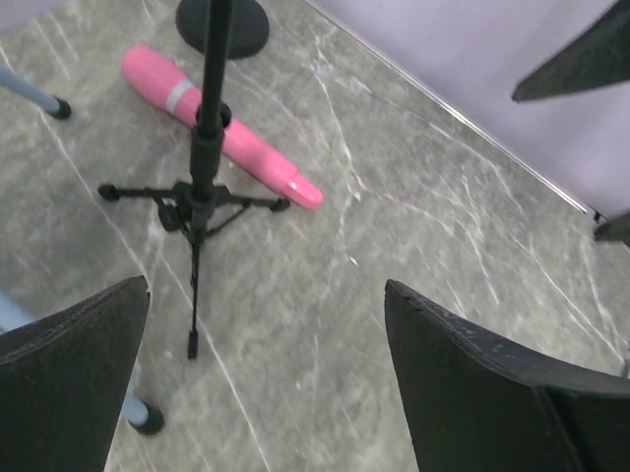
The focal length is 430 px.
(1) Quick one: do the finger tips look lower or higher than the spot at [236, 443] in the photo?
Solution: Higher.
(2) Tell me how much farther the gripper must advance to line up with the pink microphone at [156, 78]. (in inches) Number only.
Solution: 11.5
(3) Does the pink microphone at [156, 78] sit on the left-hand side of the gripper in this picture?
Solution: Yes.
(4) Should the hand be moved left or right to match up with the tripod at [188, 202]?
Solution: left
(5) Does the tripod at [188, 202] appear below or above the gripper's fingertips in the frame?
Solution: Above.
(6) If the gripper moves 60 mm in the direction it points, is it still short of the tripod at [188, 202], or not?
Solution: Yes.
